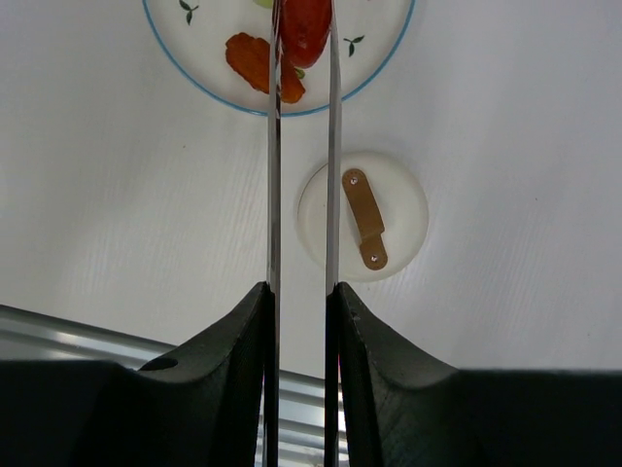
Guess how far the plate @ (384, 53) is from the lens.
Approximately 292mm
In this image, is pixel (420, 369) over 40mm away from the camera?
Yes
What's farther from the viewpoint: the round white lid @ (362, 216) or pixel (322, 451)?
Pixel (322, 451)
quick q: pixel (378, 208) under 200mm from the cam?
No
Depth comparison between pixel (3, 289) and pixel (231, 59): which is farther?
Pixel (3, 289)
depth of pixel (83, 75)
Approximately 303mm
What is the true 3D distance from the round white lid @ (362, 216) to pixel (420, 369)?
Approximately 220mm
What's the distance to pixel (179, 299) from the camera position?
Approximately 336mm
